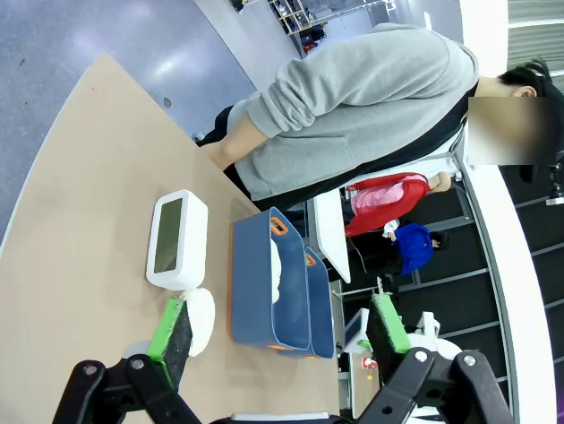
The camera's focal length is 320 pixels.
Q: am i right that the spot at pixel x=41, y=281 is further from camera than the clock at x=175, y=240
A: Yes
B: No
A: B
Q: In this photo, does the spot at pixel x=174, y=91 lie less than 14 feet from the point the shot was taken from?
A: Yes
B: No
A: A
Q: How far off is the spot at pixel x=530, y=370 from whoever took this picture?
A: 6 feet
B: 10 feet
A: B
